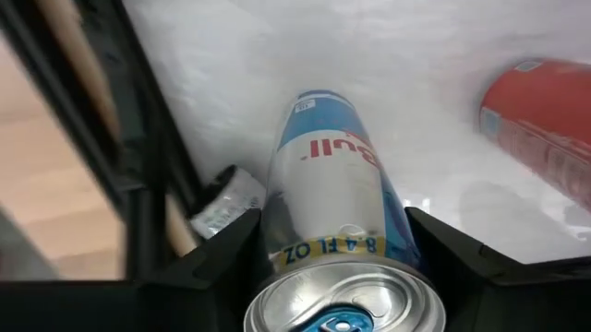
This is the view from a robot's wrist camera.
Along the viewing direction, how far away is the slim blue-and-silver can at 333,184? Use a full sentence. The slim blue-and-silver can at 333,184 lies at roughly 0.092 m from the camera.
Ranking point 325,48 and the red can at 541,120 by distance from the camera, which comes out farther? Use a full sentence. As for point 325,48 and the red can at 541,120, the farther away is point 325,48.
How far from the red can at 541,120 is the slim blue-and-silver can at 333,184? Use a full sentence. A straight line from the slim blue-and-silver can at 333,184 to the red can at 541,120 would be 0.144 m long.
Which is at a greater distance from the camera, point 258,148 or point 351,278? Use a full sentence. Of point 258,148 and point 351,278, the one farther from the camera is point 258,148.
